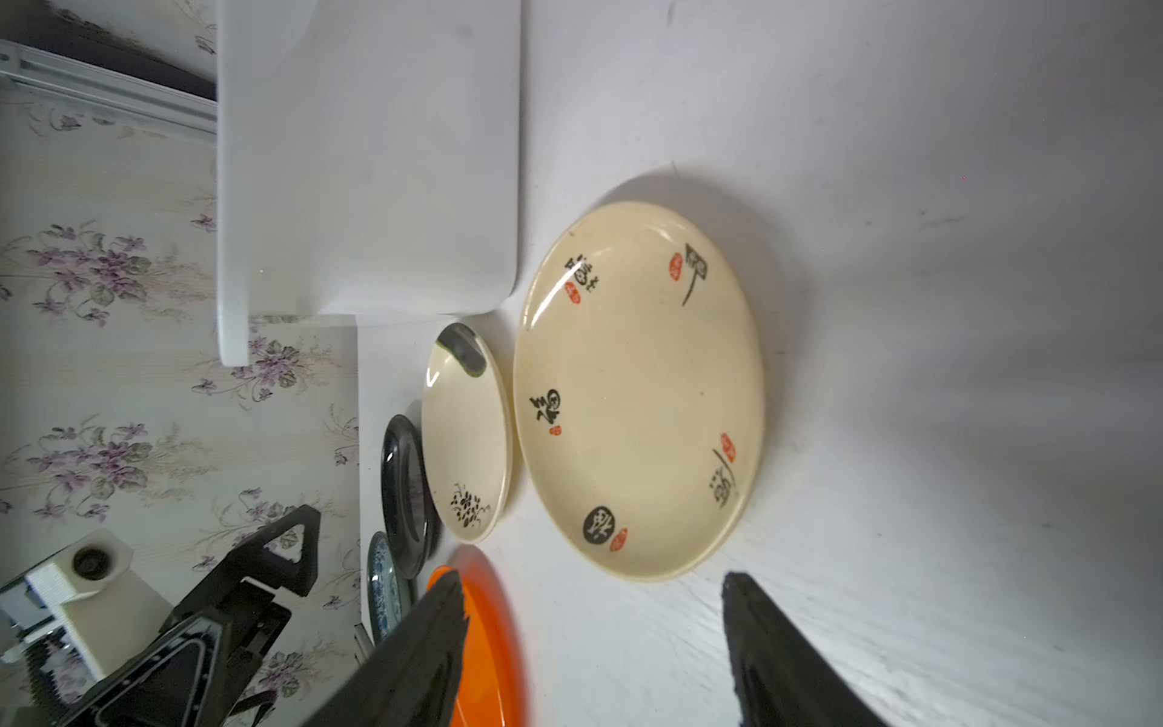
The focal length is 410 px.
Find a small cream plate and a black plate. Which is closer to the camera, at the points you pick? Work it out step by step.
Small cream plate: at (466, 428), depth ≈ 32.7 cm
Black plate: at (409, 513), depth ≈ 43.6 cm
Depths: 32.7 < 43.6
Closer to the camera: small cream plate
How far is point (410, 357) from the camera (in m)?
0.45
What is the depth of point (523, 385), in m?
0.24
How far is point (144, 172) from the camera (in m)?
0.55
